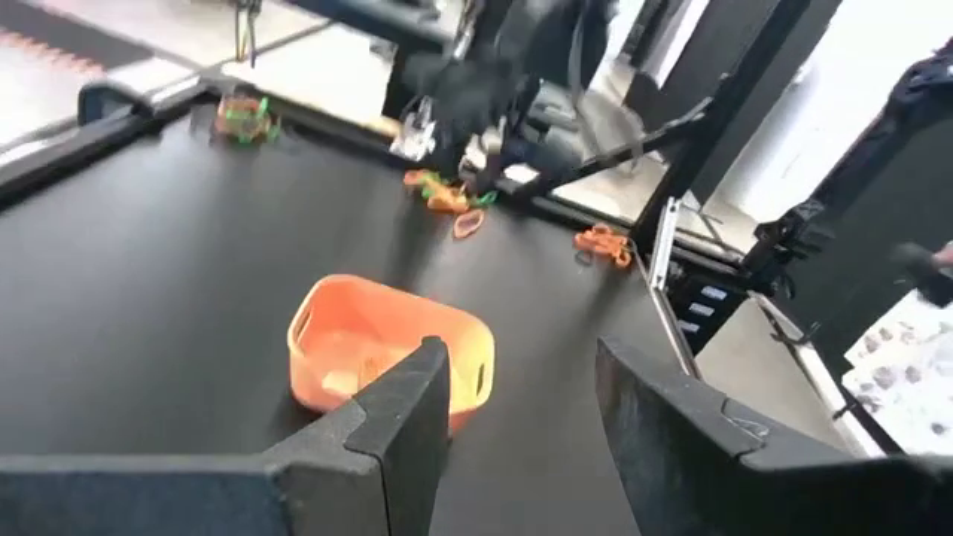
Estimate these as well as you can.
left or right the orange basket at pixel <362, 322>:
Left.
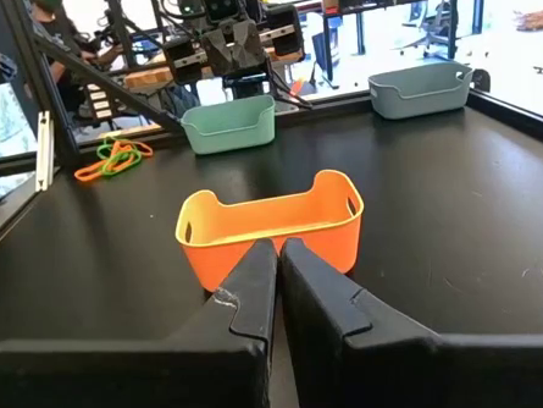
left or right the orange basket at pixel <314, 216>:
Right.
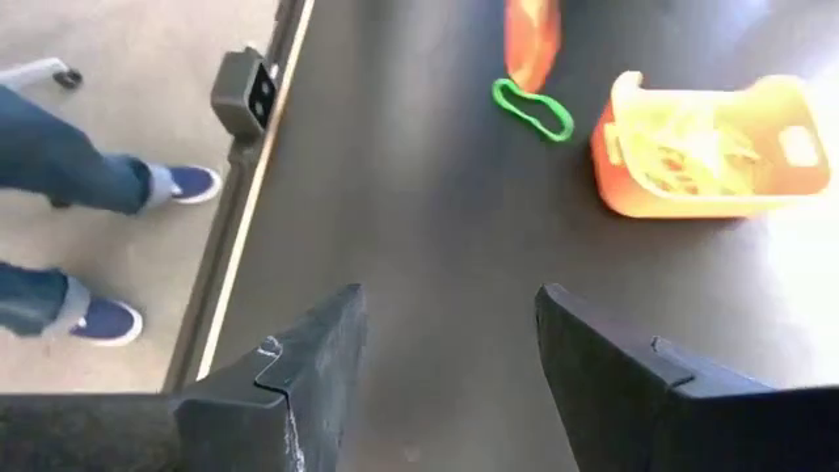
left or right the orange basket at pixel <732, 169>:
Right.
